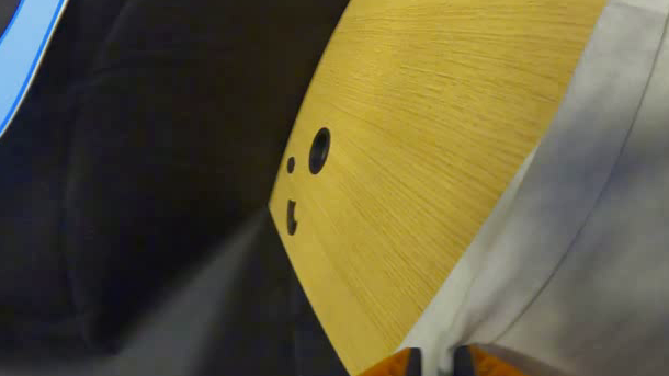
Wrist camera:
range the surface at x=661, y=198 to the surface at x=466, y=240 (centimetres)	10
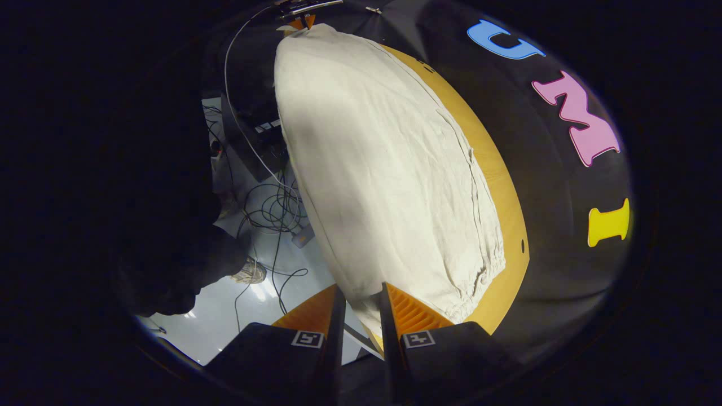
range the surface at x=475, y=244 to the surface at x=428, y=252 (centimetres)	11
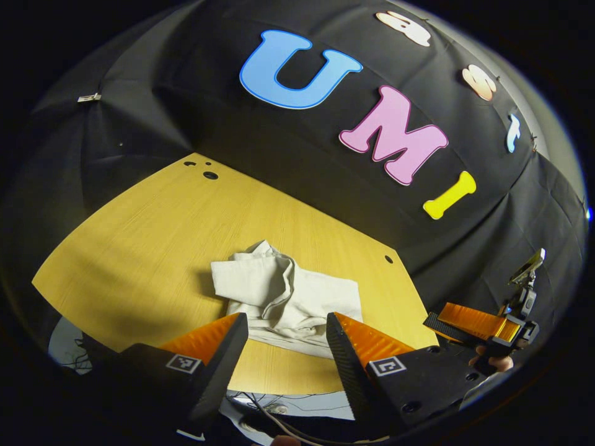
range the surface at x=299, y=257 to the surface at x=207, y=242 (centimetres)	23
